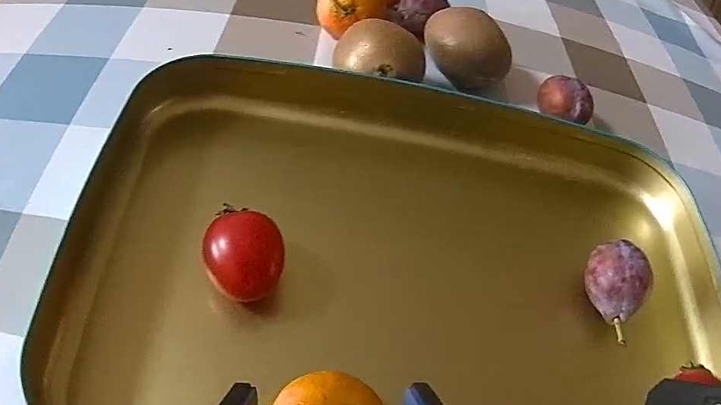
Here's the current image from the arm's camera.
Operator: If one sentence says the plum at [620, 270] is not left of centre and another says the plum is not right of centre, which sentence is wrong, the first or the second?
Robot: the second
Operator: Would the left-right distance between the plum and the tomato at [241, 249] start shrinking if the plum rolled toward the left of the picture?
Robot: yes
